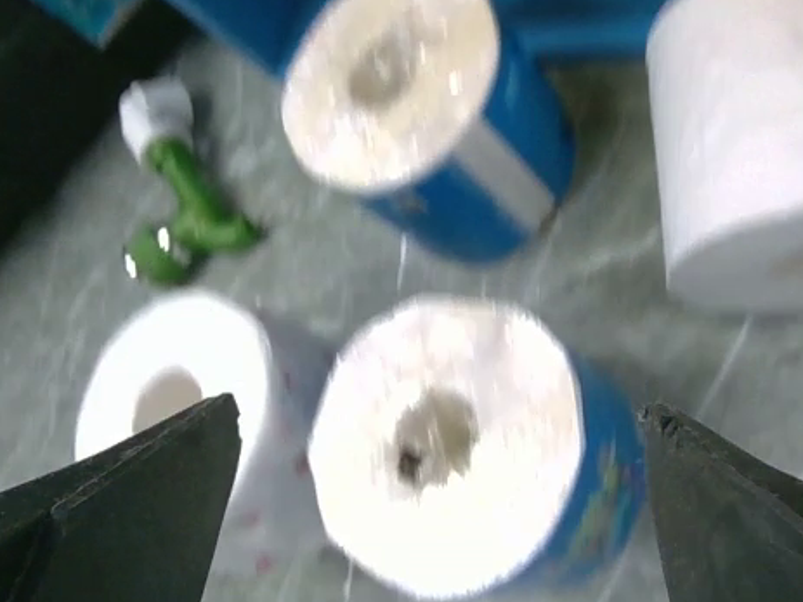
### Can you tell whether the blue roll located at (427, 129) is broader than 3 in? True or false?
True.

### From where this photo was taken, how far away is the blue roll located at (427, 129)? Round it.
About 31 cm.

